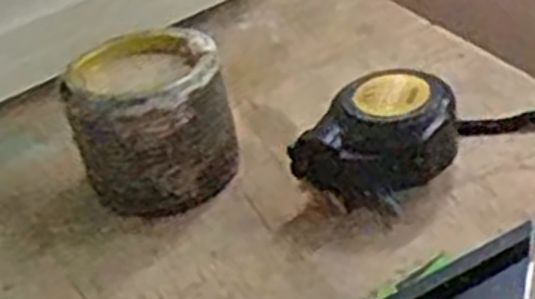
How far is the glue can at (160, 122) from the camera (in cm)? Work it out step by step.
Endpoints: (129, 32), (173, 215)
Real span ~ 8.8 cm
Apparent span = sqrt((173 - 129)**2 + (215 - 32)**2) = 188 px
Focal length ~ 990 px
Distance = focal length * real span / apparent span = 990 * 8.8 / 188 = 46.3 cm
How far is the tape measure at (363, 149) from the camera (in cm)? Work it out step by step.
Endpoints: (287, 148), (458, 148)
Real span ~ 7.7 cm
Apparent span = 458 - 287 = 171 px
Distance = focal length * real span / apparent span = 990 * 7.7 / 171 = 44.6 cm
